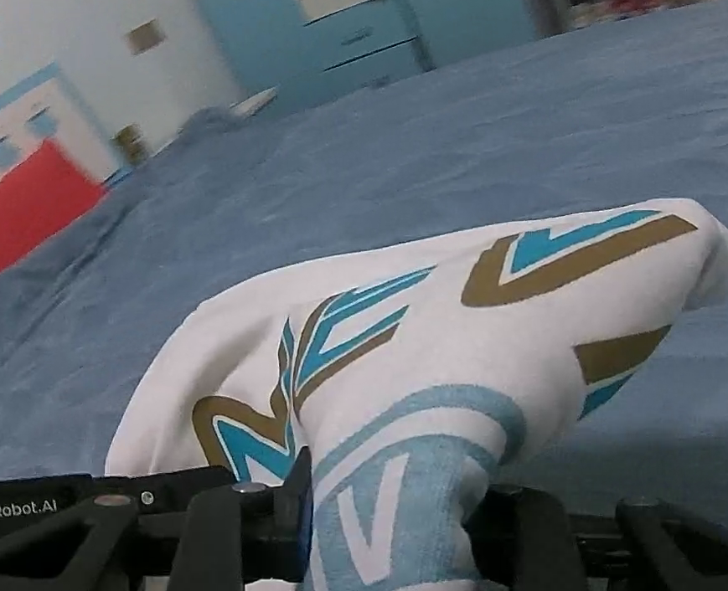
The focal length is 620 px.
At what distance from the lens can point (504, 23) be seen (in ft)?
6.495

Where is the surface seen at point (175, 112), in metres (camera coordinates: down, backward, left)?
(-0.662, -2.117, 0.678)

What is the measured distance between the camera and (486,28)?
6.589 ft

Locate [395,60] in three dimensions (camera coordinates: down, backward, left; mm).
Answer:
(-861, -2178, -111)

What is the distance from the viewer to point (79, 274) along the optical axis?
3.781 ft

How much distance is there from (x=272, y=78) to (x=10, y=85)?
43.05 inches

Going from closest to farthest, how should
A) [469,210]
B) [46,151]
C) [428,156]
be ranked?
[469,210], [428,156], [46,151]

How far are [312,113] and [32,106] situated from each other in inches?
36.31

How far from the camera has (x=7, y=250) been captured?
1.390 metres

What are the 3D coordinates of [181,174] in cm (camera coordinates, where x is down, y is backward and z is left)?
(-27.9, -137.5, 41.8)

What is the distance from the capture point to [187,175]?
133.9 cm

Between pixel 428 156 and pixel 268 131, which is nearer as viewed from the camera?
pixel 428 156

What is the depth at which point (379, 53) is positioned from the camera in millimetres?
2180

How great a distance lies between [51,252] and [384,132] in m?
0.749

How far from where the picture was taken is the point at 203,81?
88.73 inches

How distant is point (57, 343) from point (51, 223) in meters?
0.754

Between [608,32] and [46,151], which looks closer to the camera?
[608,32]

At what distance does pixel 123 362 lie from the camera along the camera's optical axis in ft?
2.450

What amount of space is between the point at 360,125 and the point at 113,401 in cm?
65.4

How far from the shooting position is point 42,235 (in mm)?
1481

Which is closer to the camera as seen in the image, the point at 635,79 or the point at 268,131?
the point at 635,79

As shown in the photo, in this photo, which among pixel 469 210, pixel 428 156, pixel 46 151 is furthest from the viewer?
pixel 46 151

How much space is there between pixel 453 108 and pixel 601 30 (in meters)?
0.342
